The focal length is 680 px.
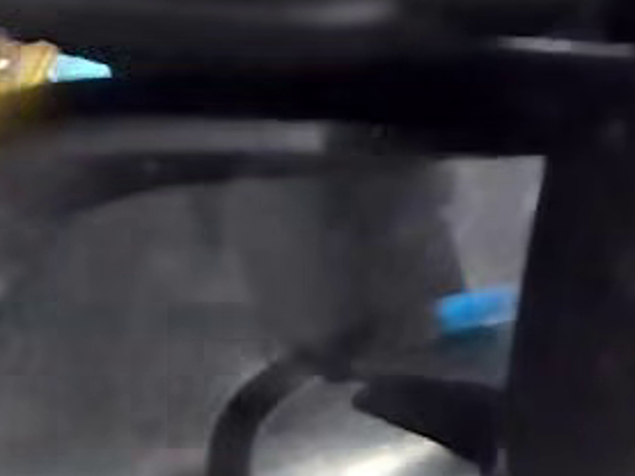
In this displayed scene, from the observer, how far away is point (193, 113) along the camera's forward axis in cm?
6.4

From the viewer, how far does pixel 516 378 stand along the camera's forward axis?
68 mm

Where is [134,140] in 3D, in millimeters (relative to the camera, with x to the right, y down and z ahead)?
(-17, -9, 66)

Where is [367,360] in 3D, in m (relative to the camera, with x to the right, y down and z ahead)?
(0.008, 0.020, 0.109)

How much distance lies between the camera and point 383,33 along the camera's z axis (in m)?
0.054

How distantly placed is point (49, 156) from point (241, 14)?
0.027 metres

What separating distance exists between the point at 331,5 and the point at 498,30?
1.4 cm

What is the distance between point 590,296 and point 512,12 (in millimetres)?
24

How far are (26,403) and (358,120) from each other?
65 mm

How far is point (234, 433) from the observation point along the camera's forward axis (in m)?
0.116

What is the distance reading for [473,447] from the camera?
0.325ft

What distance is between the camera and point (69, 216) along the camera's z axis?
0.273 feet

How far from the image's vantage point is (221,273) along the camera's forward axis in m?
0.097

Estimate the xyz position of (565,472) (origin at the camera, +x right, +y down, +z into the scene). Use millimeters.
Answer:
(23, 21, 61)

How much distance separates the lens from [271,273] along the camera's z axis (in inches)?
3.81

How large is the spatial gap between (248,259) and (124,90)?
35 millimetres

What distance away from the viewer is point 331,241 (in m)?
0.092
